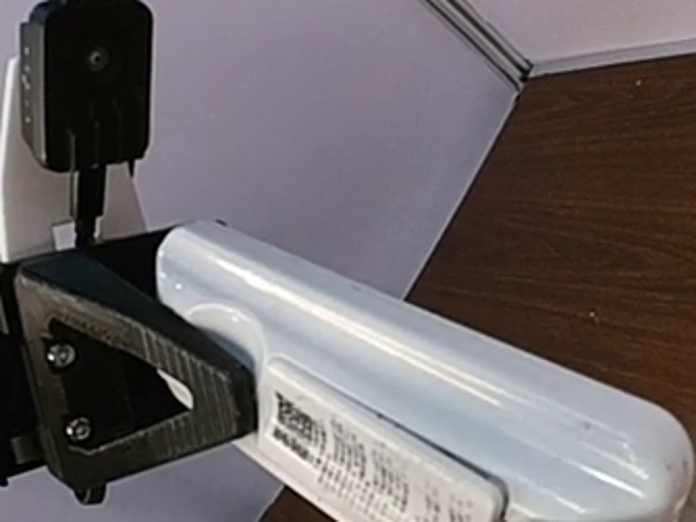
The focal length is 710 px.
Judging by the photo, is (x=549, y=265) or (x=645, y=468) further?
(x=549, y=265)

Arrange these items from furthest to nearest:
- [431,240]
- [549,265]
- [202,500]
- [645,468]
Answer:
[431,240] > [202,500] > [549,265] > [645,468]

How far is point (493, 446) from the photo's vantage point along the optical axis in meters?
0.104

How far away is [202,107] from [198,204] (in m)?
0.108

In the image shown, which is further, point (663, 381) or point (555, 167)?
point (555, 167)

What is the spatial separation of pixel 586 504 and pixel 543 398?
17mm

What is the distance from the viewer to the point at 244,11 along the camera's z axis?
75.8cm

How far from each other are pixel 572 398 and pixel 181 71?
2.313ft

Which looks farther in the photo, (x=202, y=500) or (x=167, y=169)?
(x=202, y=500)

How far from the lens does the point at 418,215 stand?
882 mm

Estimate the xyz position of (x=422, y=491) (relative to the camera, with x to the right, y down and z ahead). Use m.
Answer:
(0.013, 0.038, 0.111)

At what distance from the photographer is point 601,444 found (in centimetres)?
9.5

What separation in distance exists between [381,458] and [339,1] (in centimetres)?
77.3

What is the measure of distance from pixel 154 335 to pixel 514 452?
0.087m

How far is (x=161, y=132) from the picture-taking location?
0.731 m

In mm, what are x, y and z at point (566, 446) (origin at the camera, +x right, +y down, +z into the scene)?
(32, 27, 98)

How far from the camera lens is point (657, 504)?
0.090 m

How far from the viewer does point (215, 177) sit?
0.764 meters

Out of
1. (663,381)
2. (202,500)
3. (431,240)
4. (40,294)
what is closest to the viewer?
(40,294)

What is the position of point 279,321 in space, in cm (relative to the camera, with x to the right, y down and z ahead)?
(-1.3, 1.2, 13.9)

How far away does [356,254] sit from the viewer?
0.849 metres

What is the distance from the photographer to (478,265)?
0.743 metres

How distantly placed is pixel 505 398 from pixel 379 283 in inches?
30.07
